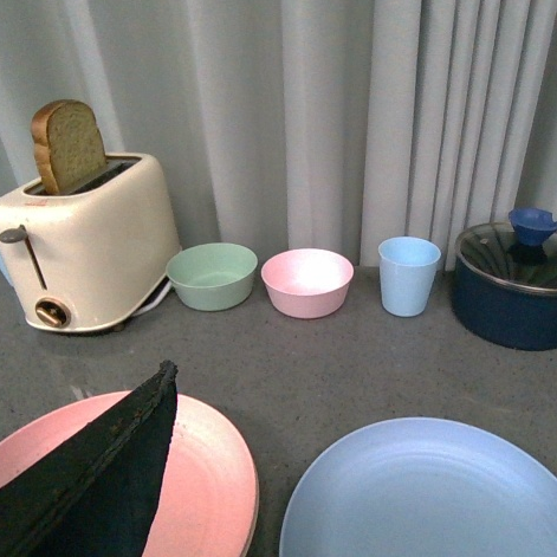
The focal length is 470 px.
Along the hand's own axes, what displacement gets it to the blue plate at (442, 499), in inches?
Go 3.2 in right, 10.7 in down and 6.4 in forward.
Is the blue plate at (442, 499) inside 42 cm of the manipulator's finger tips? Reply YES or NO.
YES
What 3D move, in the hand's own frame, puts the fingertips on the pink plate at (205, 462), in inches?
Using the gripper's own axes, the move from the fingertips to the pink plate at (205, 462) is 4.5 in left, 10.3 in down and 7.4 in forward.
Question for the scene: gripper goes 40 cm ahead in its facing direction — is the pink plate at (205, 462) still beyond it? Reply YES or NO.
NO
